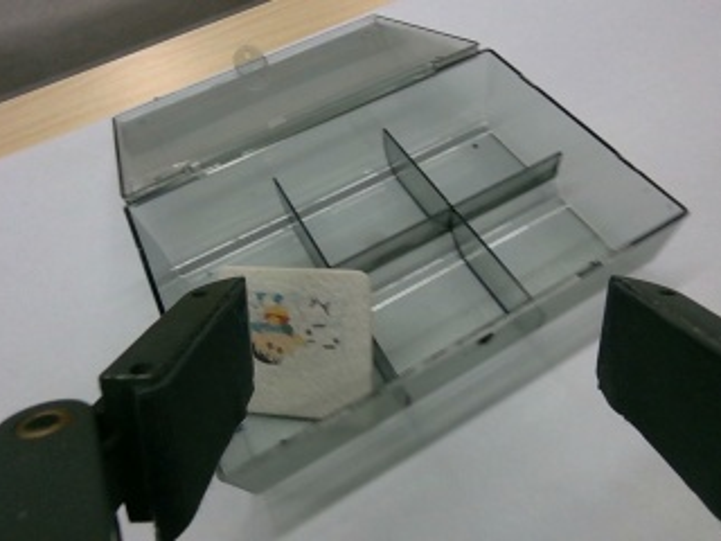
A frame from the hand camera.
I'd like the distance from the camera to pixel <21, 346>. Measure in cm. Depth: 23.9 cm.
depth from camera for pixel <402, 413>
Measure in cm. The camera is 20.1 cm from pixel <402, 413>.
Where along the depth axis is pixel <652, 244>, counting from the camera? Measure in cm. Around 18.3 cm.
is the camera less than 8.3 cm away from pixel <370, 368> no
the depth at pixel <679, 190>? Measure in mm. I'd estimate 257 mm.
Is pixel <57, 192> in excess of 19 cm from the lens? yes
